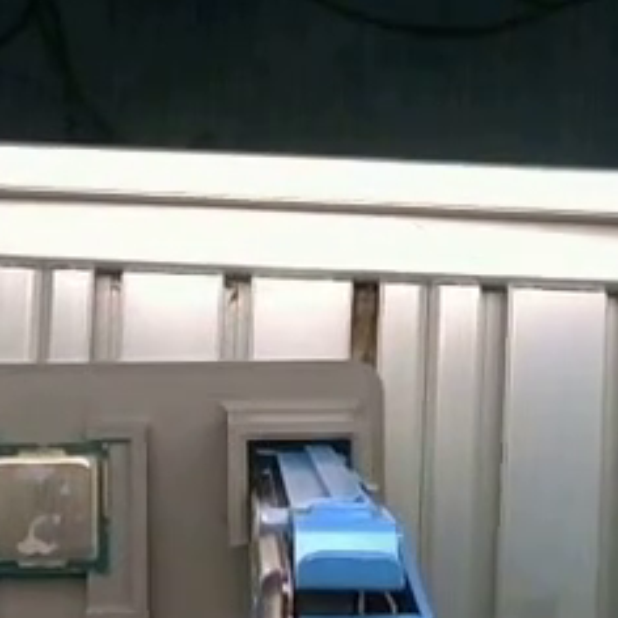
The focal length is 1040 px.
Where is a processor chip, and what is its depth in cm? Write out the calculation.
Position in the image: (45, 517)
Opposite edges: (44, 449), (44, 572)
Apparent size = 572 - 449 = 123 px
Actual size: about 3.5 cm
Distance from the camera = focal length * actual size / apparent size = 1040 * 3.5 / 123 = 29.6 cm
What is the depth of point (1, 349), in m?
0.317
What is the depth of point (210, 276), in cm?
32.0
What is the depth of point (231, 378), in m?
0.314
